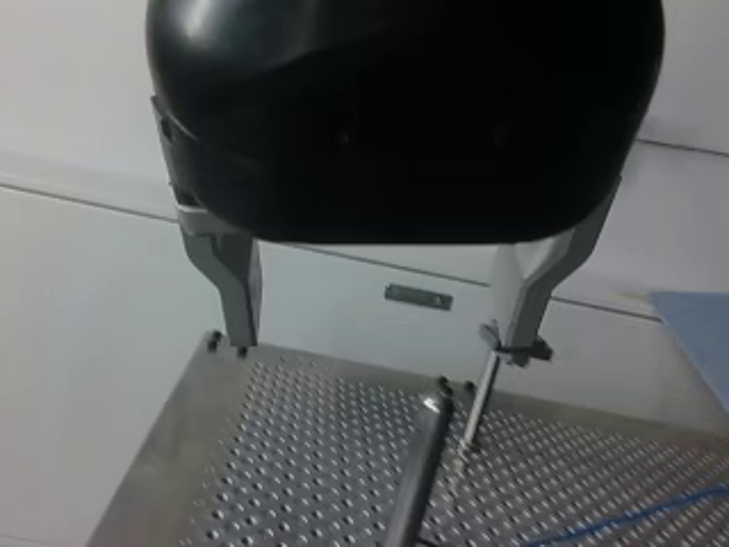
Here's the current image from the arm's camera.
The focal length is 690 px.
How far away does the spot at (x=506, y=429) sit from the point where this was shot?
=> approx. 0.65 m
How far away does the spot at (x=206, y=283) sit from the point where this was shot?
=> approx. 1.16 m
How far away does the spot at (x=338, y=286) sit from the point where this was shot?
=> approx. 1.17 m
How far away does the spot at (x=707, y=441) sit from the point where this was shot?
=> approx. 0.74 m
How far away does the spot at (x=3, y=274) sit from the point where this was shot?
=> approx. 1.14 m
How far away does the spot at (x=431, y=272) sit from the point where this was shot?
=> approx. 1.18 m
